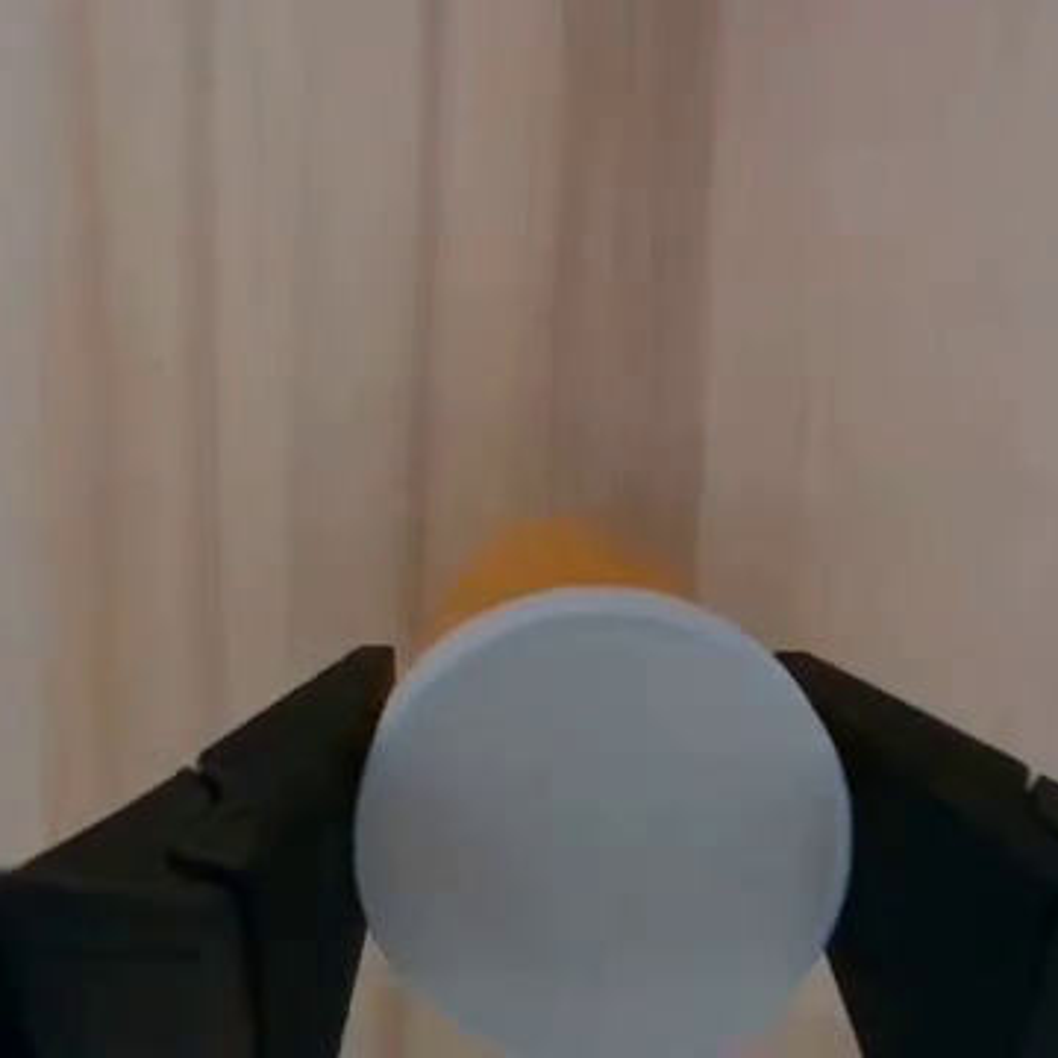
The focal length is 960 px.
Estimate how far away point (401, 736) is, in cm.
8.0
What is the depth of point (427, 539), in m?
0.167
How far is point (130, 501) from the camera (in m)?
0.166
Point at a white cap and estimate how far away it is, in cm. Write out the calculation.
Location: (606, 812)
Endpoints: (357, 822), (847, 822)
Size in pixels = 847 - 357 = 490 px
True size ≈ 4.2 cm
Depth = focal length * true size / size in pixels = 960 * 4.2 / 490 = 8.2 cm
